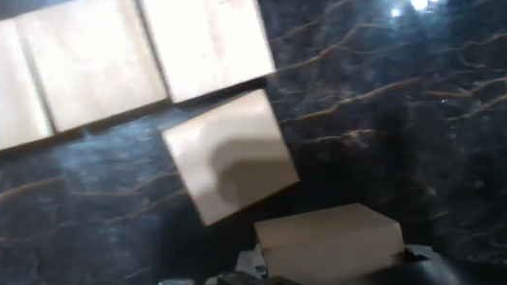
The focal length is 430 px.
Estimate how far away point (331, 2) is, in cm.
30.3
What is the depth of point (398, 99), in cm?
32.1
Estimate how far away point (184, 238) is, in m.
0.301
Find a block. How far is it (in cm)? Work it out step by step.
Pixel: (226, 145)
Endpoints: (183, 179), (280, 135)
Apparent span = √((280 − 183)² + (179 − 135)²) = 107 px
Actual span ≈ 6.0 cm
Distance from the camera = focal length × actual span / apparent span = 430 × 6.0 / 107 = 24.1 cm
